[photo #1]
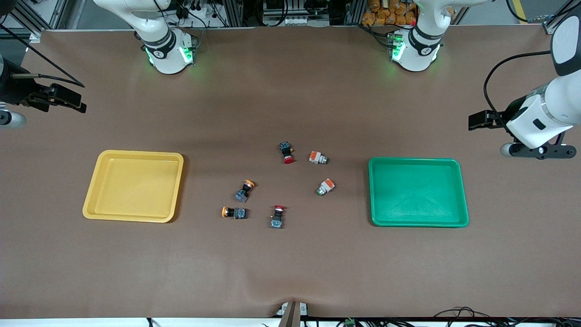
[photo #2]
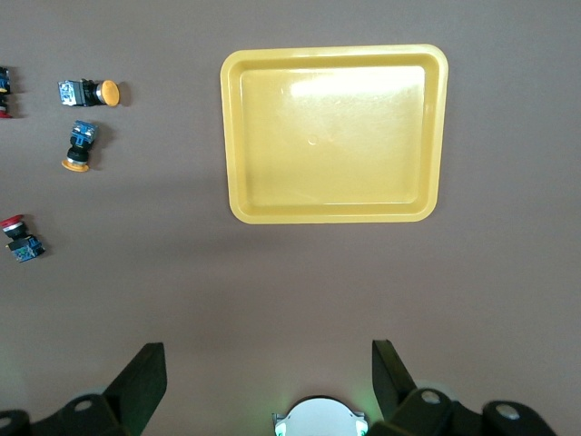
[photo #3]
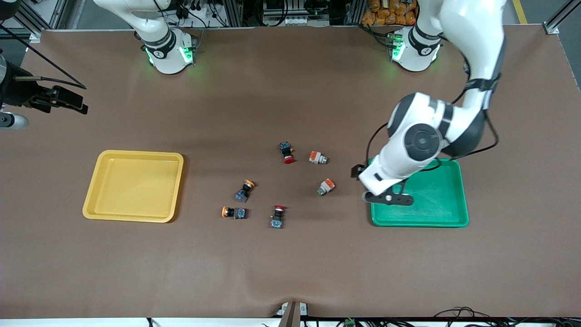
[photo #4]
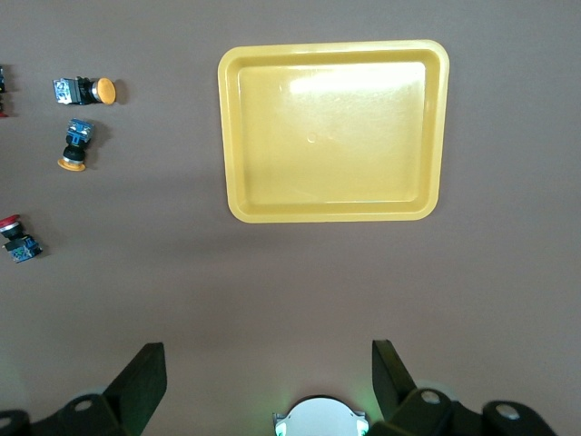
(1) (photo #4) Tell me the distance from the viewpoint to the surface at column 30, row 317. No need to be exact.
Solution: 26 in.
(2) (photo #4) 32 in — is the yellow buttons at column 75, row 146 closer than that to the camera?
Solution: Yes.
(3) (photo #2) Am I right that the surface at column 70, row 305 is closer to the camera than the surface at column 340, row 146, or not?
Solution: No.
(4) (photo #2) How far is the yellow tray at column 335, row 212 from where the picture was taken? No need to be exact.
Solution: 23 in.
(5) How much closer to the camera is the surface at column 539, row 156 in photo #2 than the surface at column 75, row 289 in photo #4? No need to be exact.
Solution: 4 in.
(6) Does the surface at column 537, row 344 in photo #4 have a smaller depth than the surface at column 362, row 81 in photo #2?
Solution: No.
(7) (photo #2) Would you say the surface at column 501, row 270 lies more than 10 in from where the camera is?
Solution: Yes.
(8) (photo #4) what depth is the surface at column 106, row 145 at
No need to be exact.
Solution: 23 in.
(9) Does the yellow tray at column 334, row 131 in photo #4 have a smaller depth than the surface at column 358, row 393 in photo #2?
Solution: Yes.
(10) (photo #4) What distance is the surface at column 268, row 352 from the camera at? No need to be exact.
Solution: 26 in.
